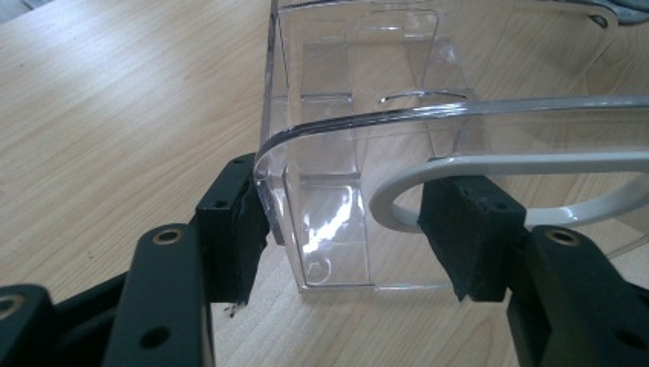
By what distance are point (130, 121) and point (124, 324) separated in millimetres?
252

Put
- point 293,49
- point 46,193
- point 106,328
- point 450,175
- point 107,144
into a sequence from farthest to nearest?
point 293,49 → point 107,144 → point 46,193 → point 450,175 → point 106,328

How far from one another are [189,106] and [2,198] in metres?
0.139

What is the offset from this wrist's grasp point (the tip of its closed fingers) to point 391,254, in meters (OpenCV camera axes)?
(0.031, 0.042, 0.093)

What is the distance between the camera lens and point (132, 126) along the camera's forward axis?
26.0 cm

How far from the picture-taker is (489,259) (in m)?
0.080

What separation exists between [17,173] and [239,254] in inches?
10.00

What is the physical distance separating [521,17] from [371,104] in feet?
0.668

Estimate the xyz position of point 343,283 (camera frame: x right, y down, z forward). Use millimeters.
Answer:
(11, 59, 195)

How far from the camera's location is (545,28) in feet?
1.071

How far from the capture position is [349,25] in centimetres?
32.8

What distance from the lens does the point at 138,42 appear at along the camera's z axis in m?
0.316

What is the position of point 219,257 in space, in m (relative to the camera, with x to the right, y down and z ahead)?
(-0.025, 0.018, 0.081)

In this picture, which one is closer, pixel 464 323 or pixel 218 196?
pixel 218 196

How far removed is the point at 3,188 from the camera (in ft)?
0.755

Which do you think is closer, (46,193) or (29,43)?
(46,193)

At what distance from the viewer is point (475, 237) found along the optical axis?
0.266 feet

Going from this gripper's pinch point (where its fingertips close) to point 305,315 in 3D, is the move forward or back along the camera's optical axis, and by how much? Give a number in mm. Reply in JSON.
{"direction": "forward", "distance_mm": 75}

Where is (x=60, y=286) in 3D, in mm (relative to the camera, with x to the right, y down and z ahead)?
(-156, 61, 194)

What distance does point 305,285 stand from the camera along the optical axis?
19.4 centimetres

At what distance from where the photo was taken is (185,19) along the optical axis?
1.101 ft

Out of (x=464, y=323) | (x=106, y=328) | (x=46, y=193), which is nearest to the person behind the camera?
(x=106, y=328)

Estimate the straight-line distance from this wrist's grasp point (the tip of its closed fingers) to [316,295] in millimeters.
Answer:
103

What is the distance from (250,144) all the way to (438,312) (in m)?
0.170

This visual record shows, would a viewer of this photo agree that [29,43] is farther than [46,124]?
Yes

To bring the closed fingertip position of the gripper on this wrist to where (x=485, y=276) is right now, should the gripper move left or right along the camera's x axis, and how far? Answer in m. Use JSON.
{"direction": "right", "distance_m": 0.030}

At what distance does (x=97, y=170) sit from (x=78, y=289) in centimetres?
8.7
